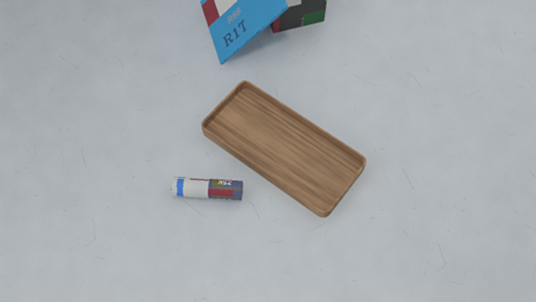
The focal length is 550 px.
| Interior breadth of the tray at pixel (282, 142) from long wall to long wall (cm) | 6.8 |
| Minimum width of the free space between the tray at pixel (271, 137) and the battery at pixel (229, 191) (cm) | 1.9 |
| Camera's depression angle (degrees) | 62 |
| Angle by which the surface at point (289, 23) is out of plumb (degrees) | 0 |
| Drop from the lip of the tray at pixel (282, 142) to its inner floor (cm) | 1.1 |
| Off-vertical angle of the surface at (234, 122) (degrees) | 90 |
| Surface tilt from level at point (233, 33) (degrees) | 42 |
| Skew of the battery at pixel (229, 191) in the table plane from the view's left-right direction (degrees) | 4 |
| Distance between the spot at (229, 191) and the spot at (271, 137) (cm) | 7.7 |
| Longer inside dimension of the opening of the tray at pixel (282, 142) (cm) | 15.0 |
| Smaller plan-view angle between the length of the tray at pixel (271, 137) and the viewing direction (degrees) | 52 |
